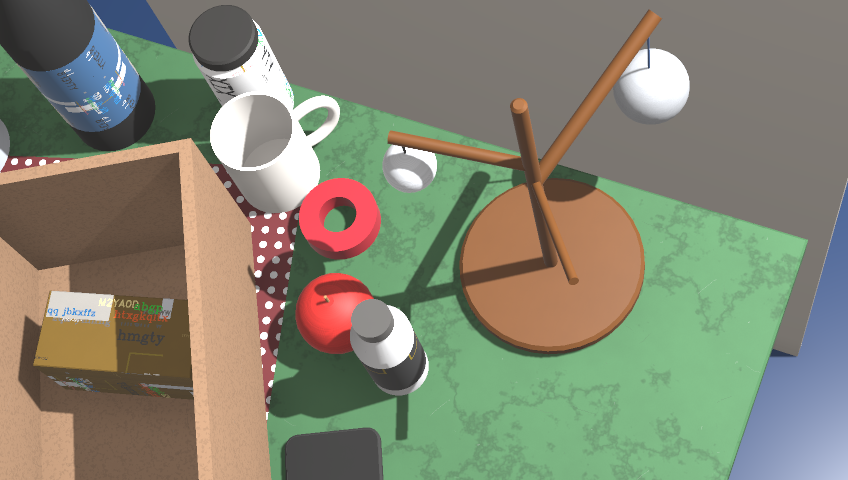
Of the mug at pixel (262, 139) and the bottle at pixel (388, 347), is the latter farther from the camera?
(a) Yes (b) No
b
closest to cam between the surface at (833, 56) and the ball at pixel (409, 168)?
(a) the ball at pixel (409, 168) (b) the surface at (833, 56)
a
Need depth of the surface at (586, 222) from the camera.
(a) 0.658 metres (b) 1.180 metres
b
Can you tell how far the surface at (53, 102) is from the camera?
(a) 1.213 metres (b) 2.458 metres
a
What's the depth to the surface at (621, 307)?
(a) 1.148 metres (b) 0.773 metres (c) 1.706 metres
a
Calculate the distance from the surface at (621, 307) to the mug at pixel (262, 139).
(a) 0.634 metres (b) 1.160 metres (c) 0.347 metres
c
